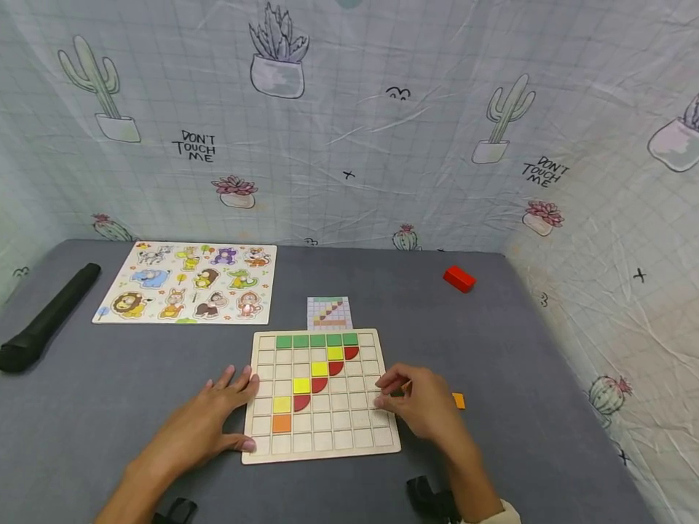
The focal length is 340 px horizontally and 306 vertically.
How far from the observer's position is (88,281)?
0.641m

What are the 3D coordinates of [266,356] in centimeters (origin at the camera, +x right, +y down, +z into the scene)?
(-14.0, 17.8, 57.5)

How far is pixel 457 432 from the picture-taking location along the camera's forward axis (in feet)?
1.355

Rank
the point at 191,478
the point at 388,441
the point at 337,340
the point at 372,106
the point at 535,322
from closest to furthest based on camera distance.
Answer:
the point at 191,478 → the point at 388,441 → the point at 372,106 → the point at 337,340 → the point at 535,322

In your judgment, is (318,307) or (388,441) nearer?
(388,441)

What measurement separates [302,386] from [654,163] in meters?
0.636

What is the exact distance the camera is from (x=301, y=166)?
0.620 m

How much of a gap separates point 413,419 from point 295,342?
25.1 cm

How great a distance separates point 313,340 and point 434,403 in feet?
0.821

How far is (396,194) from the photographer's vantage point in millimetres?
696

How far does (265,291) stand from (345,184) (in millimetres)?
279

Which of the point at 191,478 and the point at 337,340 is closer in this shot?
the point at 191,478

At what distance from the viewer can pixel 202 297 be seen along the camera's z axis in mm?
649

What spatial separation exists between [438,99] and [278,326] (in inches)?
19.50

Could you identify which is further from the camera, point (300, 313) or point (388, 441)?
point (300, 313)

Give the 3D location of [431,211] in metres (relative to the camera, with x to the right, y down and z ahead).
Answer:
(0.174, -0.119, 0.732)

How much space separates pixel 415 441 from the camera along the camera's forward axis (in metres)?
0.501

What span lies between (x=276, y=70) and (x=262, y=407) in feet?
1.801

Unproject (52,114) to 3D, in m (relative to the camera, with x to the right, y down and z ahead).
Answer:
(-0.466, -0.255, 0.530)

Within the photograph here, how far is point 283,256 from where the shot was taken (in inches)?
30.12

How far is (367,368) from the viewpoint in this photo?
0.578 m

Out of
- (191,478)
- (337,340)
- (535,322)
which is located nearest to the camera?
(191,478)

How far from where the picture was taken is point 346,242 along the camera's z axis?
2.592 ft
